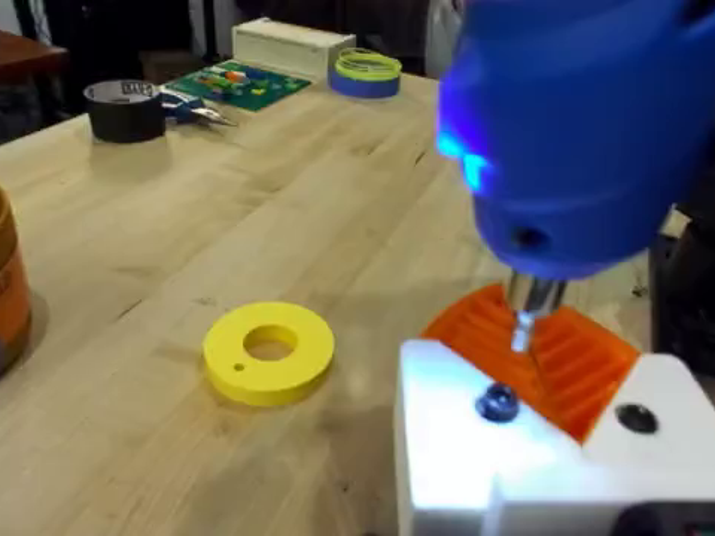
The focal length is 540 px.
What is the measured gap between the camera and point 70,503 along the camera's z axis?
0.290 metres

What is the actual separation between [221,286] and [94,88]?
377 mm

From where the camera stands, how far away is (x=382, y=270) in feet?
1.589

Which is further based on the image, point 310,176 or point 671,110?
point 310,176

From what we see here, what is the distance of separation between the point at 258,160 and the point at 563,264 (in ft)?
1.939

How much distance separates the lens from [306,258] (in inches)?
19.31

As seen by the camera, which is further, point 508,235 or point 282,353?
point 282,353

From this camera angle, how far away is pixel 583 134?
7.6 cm

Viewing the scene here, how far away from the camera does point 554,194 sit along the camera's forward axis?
0.273 ft

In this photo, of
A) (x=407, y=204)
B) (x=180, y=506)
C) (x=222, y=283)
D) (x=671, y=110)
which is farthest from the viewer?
(x=407, y=204)

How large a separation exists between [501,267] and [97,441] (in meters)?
0.356

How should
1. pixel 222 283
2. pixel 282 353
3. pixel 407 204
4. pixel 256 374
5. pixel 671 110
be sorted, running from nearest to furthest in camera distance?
pixel 671 110, pixel 256 374, pixel 282 353, pixel 222 283, pixel 407 204

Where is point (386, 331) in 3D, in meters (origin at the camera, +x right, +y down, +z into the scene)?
(0.023, 0.049, 0.420)

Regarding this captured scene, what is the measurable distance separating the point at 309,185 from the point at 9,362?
0.338 m

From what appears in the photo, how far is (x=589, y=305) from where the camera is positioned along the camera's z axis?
1.536ft

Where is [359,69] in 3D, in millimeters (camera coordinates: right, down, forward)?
(4, -318, 872)

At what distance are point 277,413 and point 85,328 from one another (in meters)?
0.161

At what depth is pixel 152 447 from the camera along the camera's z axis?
12.66 inches

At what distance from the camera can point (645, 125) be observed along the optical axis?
7.4cm

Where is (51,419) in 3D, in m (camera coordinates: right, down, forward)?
(-0.184, 0.091, 0.332)

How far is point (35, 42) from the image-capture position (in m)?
1.300

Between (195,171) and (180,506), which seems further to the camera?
(195,171)

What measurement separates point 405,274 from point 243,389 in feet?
0.635
